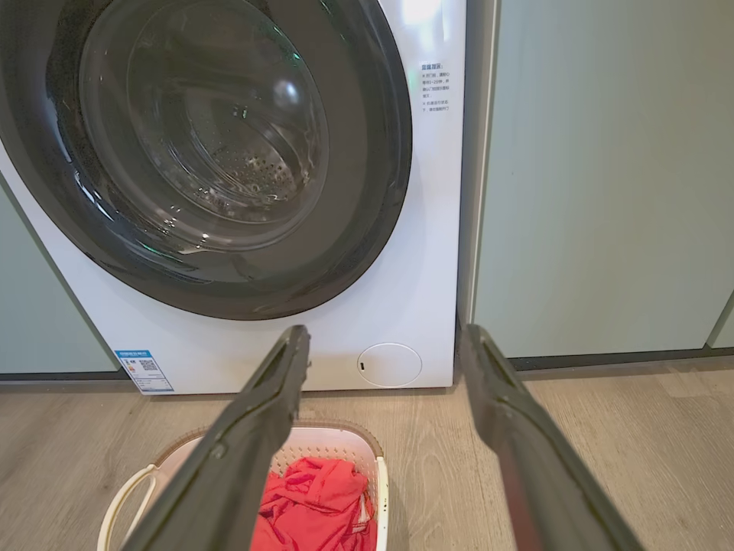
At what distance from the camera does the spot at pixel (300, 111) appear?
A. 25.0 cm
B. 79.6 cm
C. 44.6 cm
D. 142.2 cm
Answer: C.
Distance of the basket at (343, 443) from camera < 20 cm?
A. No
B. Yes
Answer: A.
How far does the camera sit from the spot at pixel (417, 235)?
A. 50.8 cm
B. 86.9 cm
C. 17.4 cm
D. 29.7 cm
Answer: A.
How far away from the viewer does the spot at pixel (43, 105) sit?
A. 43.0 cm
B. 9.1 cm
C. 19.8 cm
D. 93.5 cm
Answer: A.
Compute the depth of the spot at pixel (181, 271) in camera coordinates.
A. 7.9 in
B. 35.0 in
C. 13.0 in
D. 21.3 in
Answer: D.
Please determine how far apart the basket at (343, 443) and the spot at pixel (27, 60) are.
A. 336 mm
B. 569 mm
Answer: B.
